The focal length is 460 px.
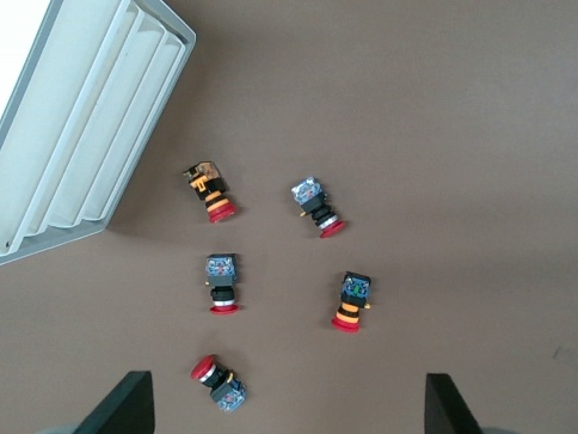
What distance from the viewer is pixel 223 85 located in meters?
0.610

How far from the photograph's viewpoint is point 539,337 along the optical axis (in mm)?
623

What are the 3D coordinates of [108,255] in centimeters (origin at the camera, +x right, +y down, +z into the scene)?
(-24.7, 5.3, 64.9)

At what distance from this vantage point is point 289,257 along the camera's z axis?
63.2 cm

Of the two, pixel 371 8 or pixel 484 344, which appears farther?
pixel 484 344

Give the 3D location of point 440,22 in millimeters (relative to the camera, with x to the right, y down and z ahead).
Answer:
(193, -248, 581)

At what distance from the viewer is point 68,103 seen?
405 millimetres

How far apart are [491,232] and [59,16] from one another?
0.539m

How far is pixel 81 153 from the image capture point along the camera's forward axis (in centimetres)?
49.4

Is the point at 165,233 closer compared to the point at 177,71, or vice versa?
the point at 177,71

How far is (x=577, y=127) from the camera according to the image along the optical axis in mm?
584

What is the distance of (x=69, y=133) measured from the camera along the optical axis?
0.426 metres

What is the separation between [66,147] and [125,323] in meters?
0.302

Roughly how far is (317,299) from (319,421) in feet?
0.600

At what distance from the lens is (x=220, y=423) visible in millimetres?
671

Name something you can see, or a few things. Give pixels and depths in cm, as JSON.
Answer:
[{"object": "red push button", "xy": [217, 381], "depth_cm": 63.9}]

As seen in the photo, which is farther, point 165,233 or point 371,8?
point 165,233

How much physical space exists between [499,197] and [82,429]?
23.37 inches
